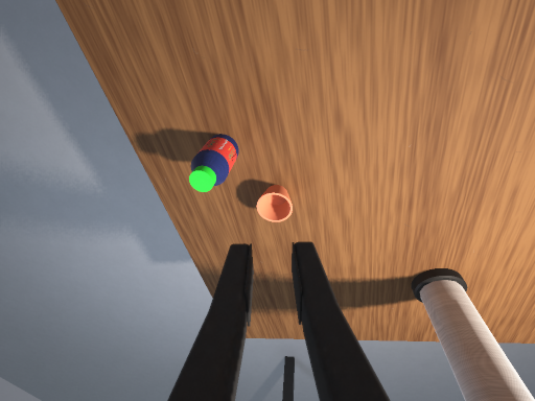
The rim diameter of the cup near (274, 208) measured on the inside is 49 mm.
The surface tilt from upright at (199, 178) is 90°.
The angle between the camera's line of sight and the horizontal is 55°.
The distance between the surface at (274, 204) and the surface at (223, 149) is 134 mm.
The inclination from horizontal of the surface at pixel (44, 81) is 0°.
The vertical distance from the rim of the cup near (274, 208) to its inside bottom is 31 mm.
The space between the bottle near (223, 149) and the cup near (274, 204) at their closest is 61 mm.
